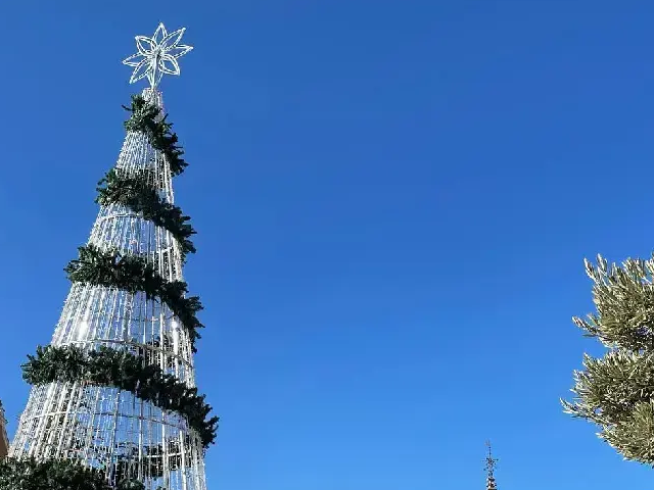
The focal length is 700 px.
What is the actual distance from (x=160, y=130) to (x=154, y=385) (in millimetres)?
8951

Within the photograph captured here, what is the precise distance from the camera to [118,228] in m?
21.2

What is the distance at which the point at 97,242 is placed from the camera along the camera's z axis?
20.8 metres

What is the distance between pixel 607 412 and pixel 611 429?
454mm

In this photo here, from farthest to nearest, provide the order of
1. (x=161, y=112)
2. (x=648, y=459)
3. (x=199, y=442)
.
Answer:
1. (x=161, y=112)
2. (x=199, y=442)
3. (x=648, y=459)

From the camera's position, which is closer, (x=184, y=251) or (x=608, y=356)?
(x=608, y=356)

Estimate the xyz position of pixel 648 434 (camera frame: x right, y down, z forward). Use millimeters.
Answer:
(7531, 4451, 15943)

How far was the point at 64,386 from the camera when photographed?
714 inches

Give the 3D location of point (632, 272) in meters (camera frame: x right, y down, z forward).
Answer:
(7.79, 0.69, 17.41)

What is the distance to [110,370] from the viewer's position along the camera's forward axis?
17962mm

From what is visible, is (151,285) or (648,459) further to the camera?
(151,285)

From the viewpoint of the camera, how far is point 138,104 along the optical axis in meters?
23.8

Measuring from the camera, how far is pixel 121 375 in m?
18.0

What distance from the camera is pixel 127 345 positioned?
62.8ft

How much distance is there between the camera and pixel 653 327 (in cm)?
1682

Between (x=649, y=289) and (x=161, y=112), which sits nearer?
(x=649, y=289)

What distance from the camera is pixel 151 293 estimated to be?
2001 centimetres

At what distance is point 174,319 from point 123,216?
3443 mm

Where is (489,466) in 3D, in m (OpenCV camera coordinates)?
(11.11, 15.08, 47.22)

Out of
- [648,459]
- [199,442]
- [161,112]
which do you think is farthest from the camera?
[161,112]

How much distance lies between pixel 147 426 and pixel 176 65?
1337cm

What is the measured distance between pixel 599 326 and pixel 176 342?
456 inches

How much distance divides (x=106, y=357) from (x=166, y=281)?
3.13 meters
